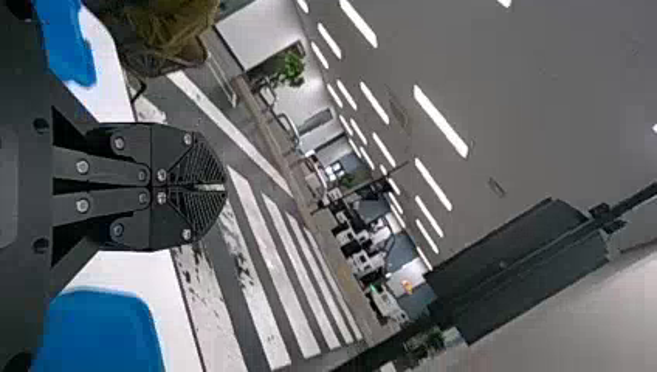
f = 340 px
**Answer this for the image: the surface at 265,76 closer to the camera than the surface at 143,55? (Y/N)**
N

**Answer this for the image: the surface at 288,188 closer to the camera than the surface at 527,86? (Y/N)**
N

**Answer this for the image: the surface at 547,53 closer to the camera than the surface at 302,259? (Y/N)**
Y

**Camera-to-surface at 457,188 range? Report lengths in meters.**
about 5.63 m

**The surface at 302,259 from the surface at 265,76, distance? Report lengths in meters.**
about 5.24 m

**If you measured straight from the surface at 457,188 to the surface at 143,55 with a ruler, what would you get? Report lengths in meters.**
about 5.04 m

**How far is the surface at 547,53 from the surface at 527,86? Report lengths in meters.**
about 0.39 m

